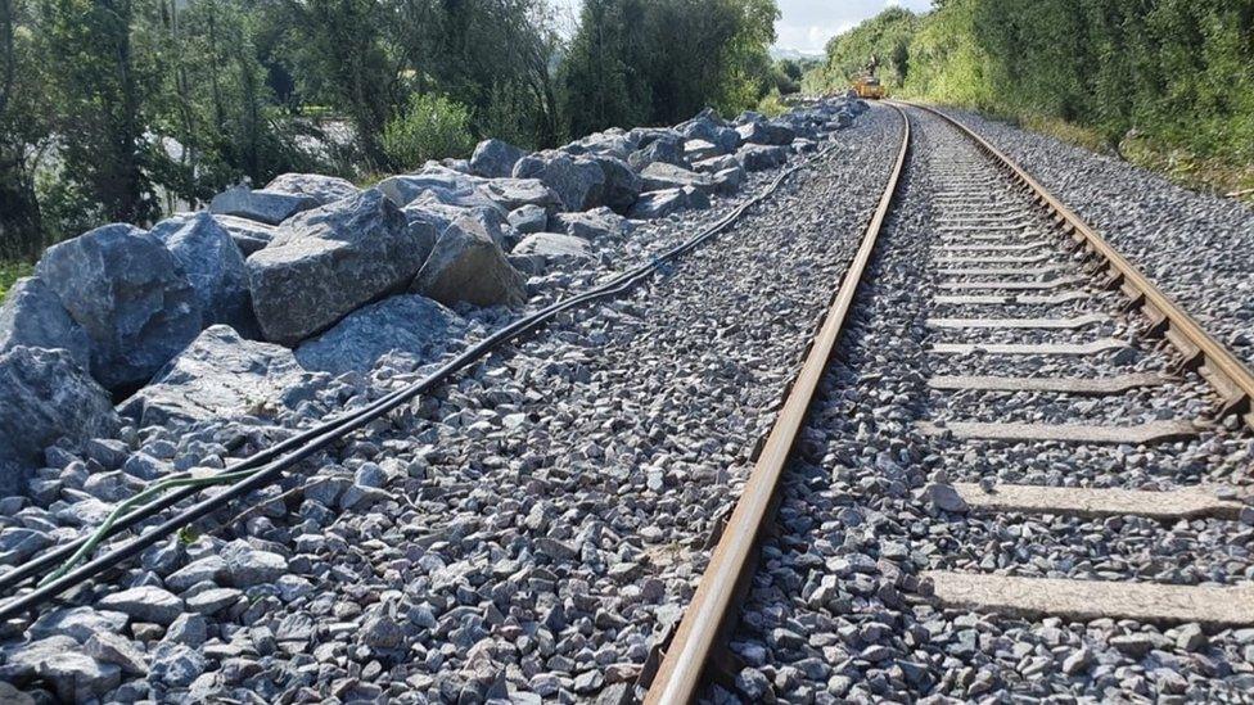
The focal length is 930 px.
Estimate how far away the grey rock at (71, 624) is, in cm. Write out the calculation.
Edge pixels: (26, 630), (128, 619)
Physical size ~ 30.1 cm
Apparent size = sqrt((128 - 26)**2 + (630 - 619)**2) = 103 px
Distance from the camera = focal length * physical size / apparent size = 930 * 30.1 / 103 = 271.8 cm
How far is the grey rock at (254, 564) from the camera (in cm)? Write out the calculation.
Edge pixels: (224, 564), (288, 564)
Physical size ~ 21.1 cm
Apparent size = 288 - 224 = 64 px
Distance from the camera = focal length * physical size / apparent size = 930 * 21.1 / 64 = 306.6 cm
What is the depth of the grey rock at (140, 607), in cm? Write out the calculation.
Edge pixels: (100, 598), (183, 612)
Physical size ~ 25.5 cm
Apparent size = sqrt((183 - 100)**2 + (612 - 598)**2) = 84 px
Distance from the camera = focal length * physical size / apparent size = 930 * 25.5 / 84 = 282.3 cm
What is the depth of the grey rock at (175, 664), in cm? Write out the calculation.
Edge pixels: (150, 664), (207, 664)
Physical size ~ 15.8 cm
Apparent size = 207 - 150 = 57 px
Distance from the camera = focal length * physical size / apparent size = 930 * 15.8 / 57 = 257.8 cm
